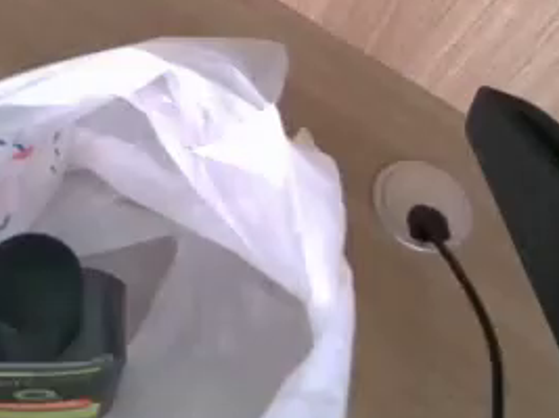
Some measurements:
### So how far away from us is pixel (499, 396) in this picture?
36.2 centimeters

### In this picture, how far from the camera is pixel (15, 53)?
35.8 centimeters

### In this picture, how far from the camera is pixel (453, 308)?
37.6 centimeters

### For this image, determine the depth of pixel (537, 189).
10.6 centimeters

### What's the z-distance of pixel (42, 130) from the camera?
28.3 centimeters

### I'd like the distance from the camera to pixel (493, 402).
36.0 centimeters

### Is pixel (377, 199) more distant from the camera than 90 centimeters? Reply YES or NO.
NO

